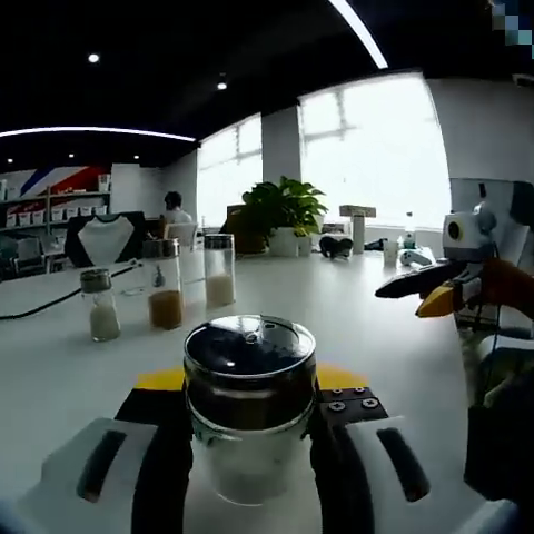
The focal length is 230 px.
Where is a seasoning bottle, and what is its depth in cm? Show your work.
Location: (218, 253)
Endpoints: (205, 270), (233, 269)
Size in pixels = sqrt((233 - 205)^2 + (270 - 269)^2) = 28 px
Real size: about 4.8 cm
Depth = focal length * real size / size in pixels = 230 * 4.8 / 28 = 39.4 cm
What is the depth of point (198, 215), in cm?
433.9
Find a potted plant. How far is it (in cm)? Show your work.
Location: (278, 214)
Endpoints: (243, 197), (317, 230)
Size in pixels = sqrt((317 - 243)^2 + (230 - 197)^2) = 81 px
Real size: about 37.9 cm
Depth = focal length * real size / size in pixels = 230 * 37.9 / 81 = 107.6 cm
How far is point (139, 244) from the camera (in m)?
1.080
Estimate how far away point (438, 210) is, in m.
1.677
